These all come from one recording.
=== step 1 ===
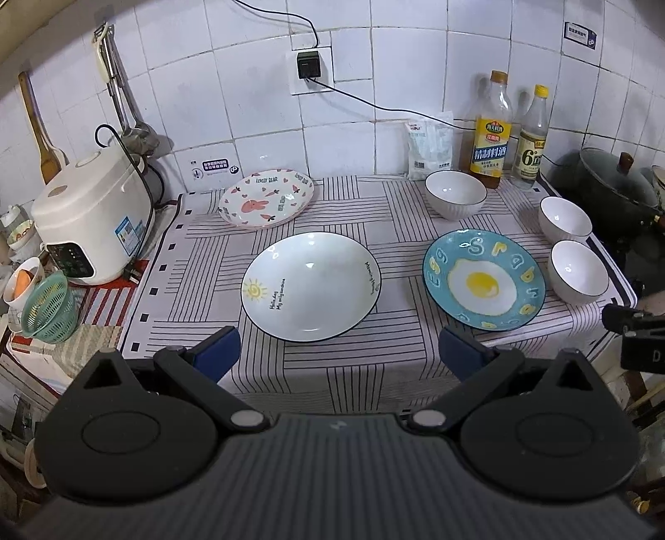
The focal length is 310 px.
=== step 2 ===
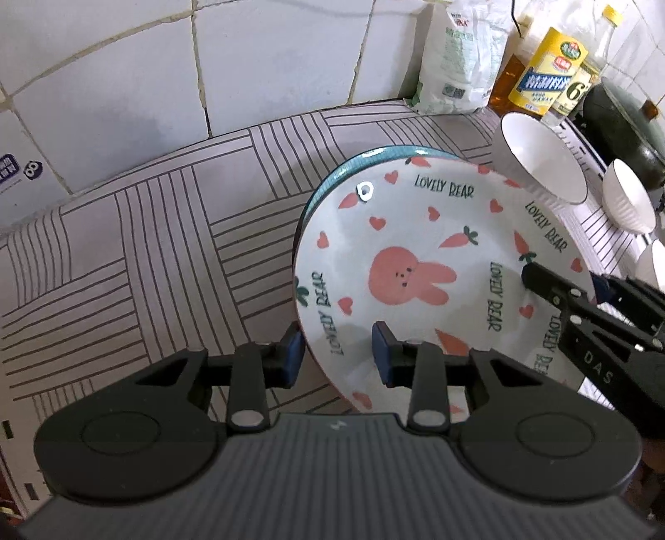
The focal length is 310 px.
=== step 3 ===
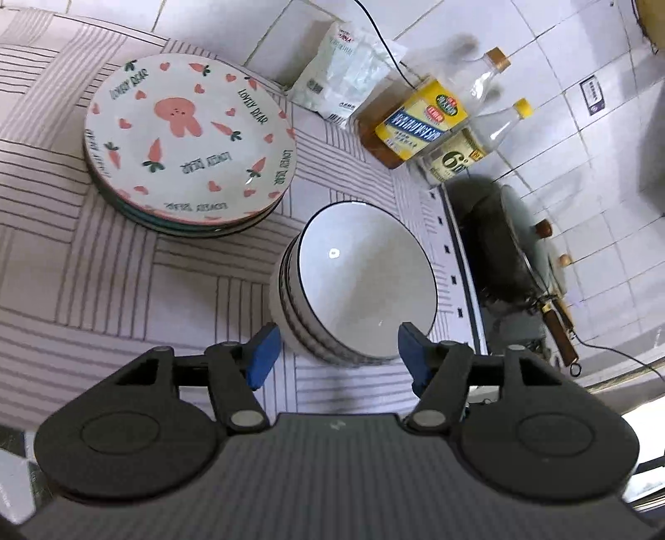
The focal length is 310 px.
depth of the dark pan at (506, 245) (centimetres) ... 51.8
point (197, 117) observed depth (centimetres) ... 24.3
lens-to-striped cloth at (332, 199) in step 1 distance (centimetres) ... 63.7
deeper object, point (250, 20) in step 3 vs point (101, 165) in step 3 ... point (250, 20) in step 3
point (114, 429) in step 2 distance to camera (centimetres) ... 4.9
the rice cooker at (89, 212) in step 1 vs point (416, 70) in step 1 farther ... point (416, 70) in step 1
